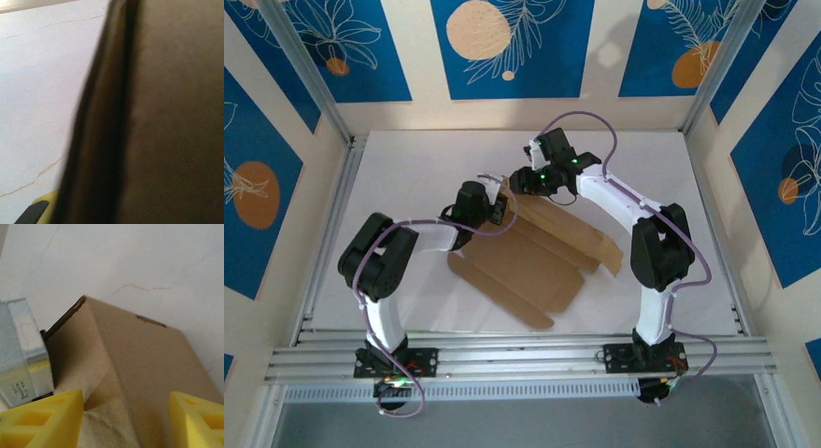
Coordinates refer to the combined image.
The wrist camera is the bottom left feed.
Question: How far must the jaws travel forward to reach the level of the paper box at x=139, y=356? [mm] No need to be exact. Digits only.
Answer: 28

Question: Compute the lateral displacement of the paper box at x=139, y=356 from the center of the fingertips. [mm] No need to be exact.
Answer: right 8

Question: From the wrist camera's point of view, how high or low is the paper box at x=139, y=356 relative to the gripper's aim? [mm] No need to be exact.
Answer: up 7

